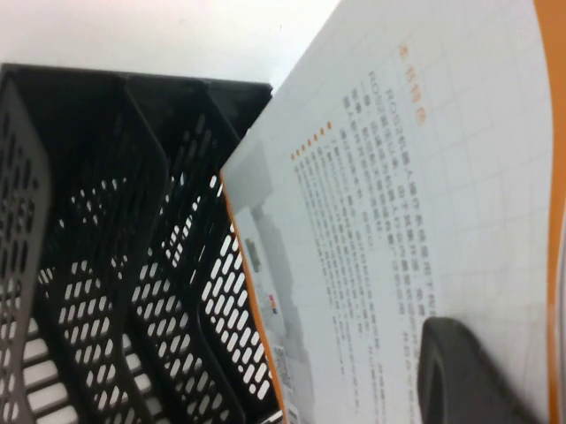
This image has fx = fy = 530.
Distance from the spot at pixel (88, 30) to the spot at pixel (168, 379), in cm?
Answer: ~35.7 centimeters
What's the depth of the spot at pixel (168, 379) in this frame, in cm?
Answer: 57.2 centimeters from the camera.
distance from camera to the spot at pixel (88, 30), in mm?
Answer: Roughly 401 millimeters from the viewpoint.
